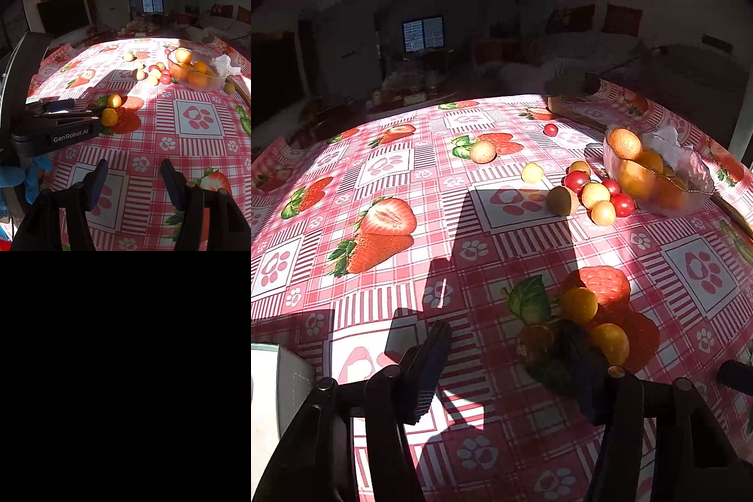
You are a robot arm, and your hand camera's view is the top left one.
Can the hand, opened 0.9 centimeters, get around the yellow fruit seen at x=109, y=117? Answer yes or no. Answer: no
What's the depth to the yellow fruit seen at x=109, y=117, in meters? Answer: 0.152 meters
